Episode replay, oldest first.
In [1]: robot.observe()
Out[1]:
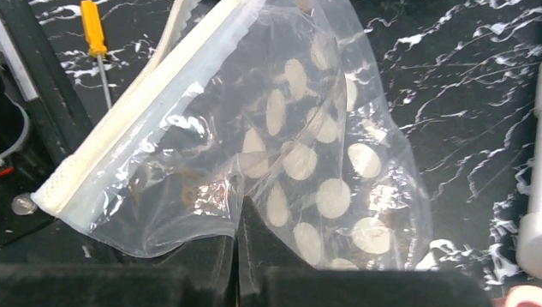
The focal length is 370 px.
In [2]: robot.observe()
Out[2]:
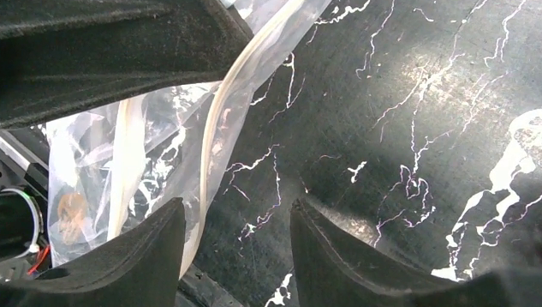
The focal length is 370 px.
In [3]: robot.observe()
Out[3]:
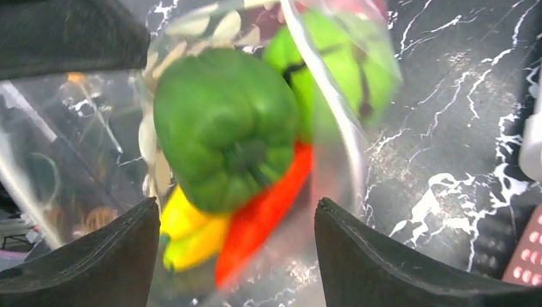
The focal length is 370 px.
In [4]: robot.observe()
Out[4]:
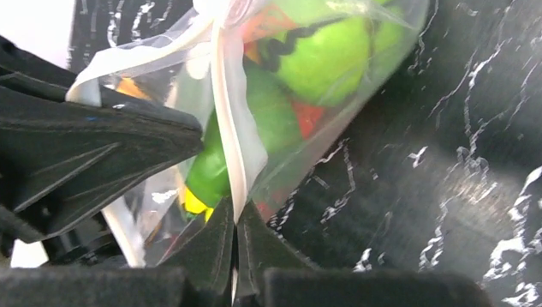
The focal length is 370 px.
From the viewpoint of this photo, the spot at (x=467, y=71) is 25.6 cm away.
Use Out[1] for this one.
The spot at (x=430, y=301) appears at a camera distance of 3.3 cm.
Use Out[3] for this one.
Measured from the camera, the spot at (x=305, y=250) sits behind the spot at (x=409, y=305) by 27.8 cm.
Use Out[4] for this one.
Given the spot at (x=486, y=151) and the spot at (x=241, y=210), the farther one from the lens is the spot at (x=486, y=151).
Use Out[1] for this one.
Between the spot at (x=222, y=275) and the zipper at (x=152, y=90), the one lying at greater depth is the zipper at (x=152, y=90).
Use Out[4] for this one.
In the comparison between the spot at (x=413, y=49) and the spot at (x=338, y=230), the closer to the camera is the spot at (x=413, y=49).
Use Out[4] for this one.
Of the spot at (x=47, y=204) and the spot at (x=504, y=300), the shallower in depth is the spot at (x=47, y=204).
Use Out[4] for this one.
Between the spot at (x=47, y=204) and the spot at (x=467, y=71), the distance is 26.0 cm.
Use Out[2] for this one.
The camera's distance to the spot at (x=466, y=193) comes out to 22.8 cm.
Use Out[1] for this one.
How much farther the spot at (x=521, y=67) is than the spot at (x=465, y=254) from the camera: 10.0 cm.
